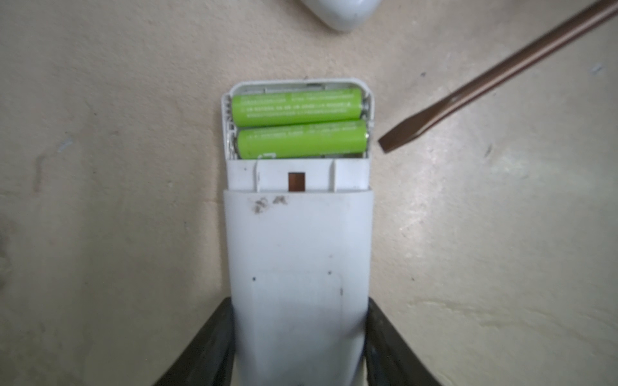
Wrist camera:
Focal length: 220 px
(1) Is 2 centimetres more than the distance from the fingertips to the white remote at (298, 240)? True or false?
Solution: False
